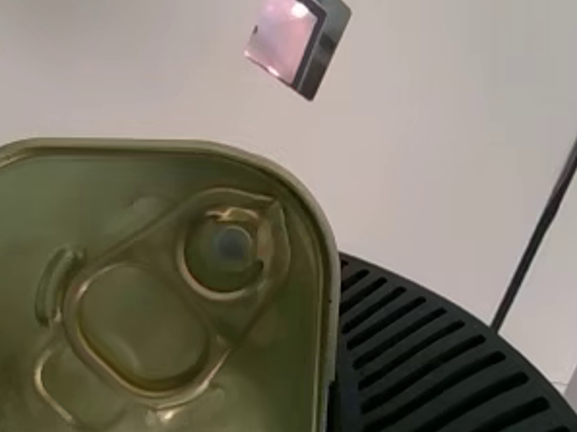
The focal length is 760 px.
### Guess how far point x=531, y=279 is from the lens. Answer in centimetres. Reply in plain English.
The range from the camera to point x=531, y=279 is 71.5 centimeters.

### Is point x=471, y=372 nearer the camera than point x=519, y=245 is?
yep

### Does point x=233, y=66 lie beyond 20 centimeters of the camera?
yep

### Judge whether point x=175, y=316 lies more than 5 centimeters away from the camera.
yep

